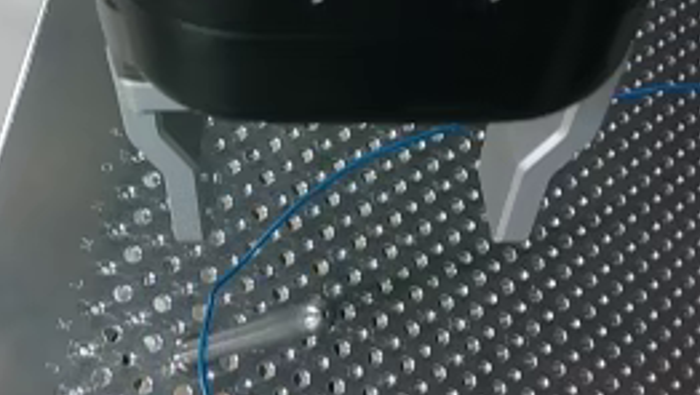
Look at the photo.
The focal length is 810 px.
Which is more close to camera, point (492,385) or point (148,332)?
Point (148,332) is in front.
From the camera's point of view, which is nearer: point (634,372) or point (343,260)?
Point (343,260) is closer.
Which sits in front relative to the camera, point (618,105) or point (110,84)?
Point (110,84) is the nearer one.
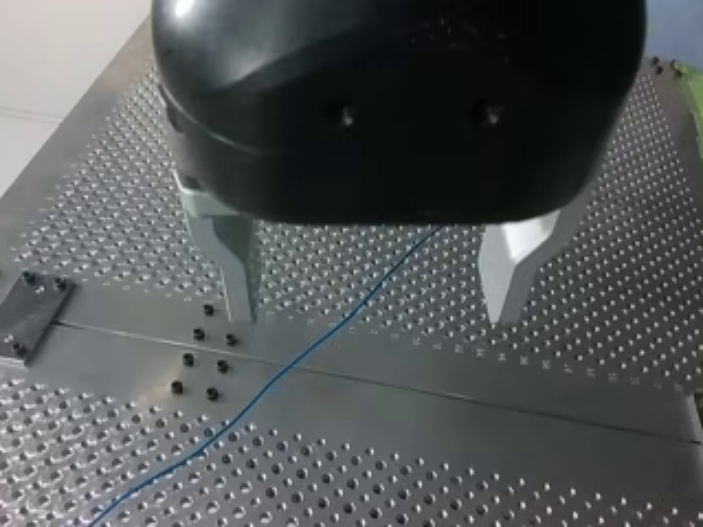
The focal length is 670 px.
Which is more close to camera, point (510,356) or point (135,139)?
Point (510,356) is in front.
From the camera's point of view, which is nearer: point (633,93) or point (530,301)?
Point (530,301) is closer.
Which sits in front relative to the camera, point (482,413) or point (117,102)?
Point (482,413) is the nearer one.
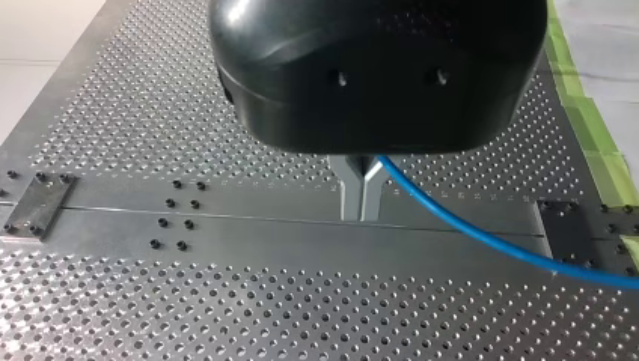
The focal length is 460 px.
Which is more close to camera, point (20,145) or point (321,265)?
Point (321,265) is in front.
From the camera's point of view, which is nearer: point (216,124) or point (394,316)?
Point (394,316) is closer.
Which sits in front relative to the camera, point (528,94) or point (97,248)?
Point (97,248) is the nearer one.
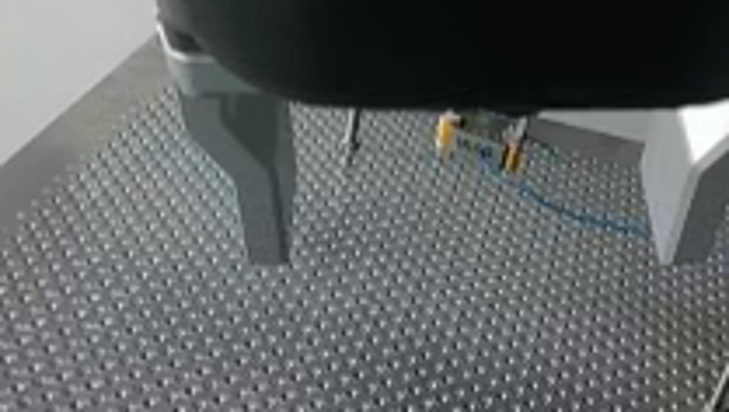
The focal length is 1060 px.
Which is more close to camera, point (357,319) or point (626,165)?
Point (357,319) is in front.
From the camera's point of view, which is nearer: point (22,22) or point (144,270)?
Point (144,270) is closer.
